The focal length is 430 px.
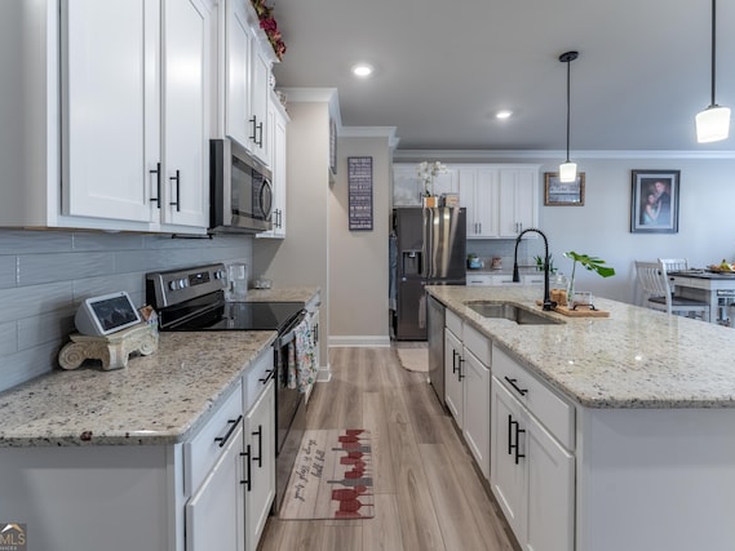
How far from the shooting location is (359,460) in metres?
2.41

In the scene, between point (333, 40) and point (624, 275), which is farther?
point (624, 275)

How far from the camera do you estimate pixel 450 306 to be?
2.71 m

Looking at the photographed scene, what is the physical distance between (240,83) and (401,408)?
237 centimetres

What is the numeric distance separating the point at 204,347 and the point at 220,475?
49cm

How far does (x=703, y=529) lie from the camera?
1108 millimetres

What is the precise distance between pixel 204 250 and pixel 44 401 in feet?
5.43

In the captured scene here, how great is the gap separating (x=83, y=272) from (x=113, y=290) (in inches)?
7.5

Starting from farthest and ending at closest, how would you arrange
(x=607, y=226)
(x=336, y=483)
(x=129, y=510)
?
(x=607, y=226) → (x=336, y=483) → (x=129, y=510)

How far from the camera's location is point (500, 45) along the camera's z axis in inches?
120

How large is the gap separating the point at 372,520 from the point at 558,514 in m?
0.93

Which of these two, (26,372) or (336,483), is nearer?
(26,372)

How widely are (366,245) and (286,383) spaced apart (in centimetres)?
317

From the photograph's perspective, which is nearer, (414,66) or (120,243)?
(120,243)

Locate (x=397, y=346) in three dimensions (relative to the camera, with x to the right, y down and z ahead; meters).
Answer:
(0.35, 0.85, 5.16)

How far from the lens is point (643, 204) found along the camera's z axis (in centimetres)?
636

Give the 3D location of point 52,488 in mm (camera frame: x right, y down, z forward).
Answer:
(-636, 430, 857)

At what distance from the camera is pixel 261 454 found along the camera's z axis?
158 centimetres

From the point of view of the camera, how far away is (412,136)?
5397 mm

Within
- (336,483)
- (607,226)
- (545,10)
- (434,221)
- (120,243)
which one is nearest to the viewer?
(120,243)

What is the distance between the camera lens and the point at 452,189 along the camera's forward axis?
5.85m

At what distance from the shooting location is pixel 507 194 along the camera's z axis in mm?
5904

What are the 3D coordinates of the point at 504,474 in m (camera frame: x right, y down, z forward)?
(0.54, 0.79, 1.72)
